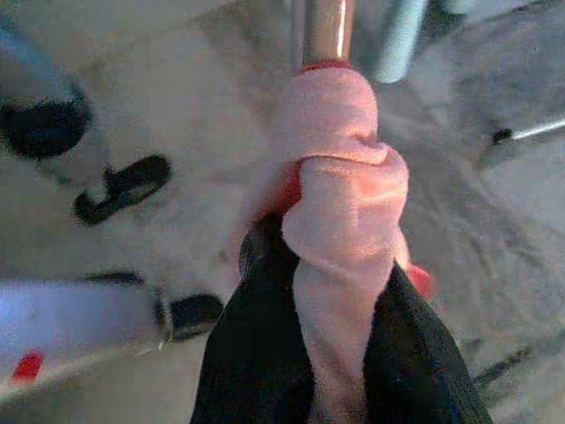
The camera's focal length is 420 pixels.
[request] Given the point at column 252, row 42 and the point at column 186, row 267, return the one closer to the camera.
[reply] The point at column 186, row 267
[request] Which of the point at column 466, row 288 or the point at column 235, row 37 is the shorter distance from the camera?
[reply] The point at column 466, row 288
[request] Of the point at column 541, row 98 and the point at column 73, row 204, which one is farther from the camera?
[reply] The point at column 541, row 98
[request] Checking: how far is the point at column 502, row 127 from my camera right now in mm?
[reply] 821 millimetres
